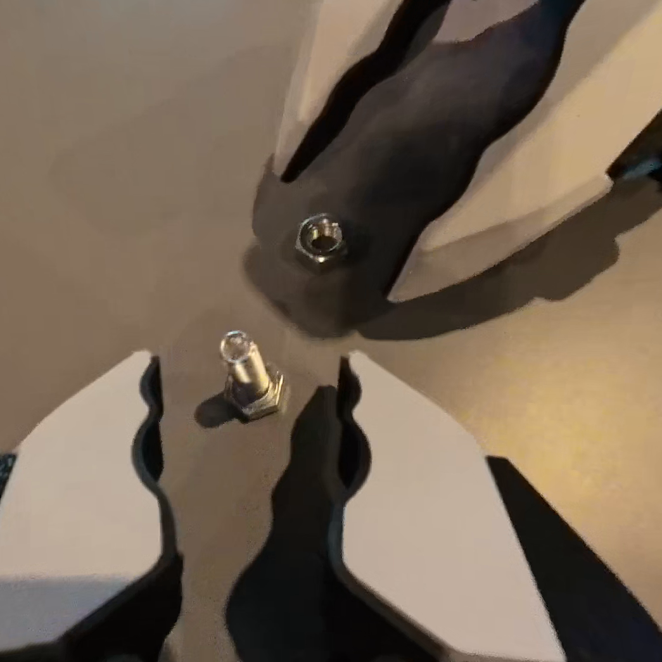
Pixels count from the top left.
**Which is the far one, the surface at (39, 38) or the surface at (52, 503)? Format: JSON**
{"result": "surface at (39, 38)"}

**What is the depth value of the surface at (652, 263) (mm)? Format: JSON**
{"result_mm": 178}

**Quick sanity check: the surface at (68, 424) more than 200 millimetres out from the camera? Format: JSON**
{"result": false}

**Is it the surface at (2, 76) or the surface at (432, 454) that's closer to the camera? Format: JSON**
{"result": "surface at (432, 454)"}

**How far does the surface at (39, 38) sit from the surface at (52, 503) (mm)? Format: JSON**
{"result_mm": 235}

**Checking: how far is the surface at (455, 92) from my camera right now (mm)? Format: JSON**
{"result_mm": 207}

**If I drew a straight line from the surface at (455, 92) to the surface at (432, 454), how long would it be (mm)? Format: JSON**
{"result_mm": 157}

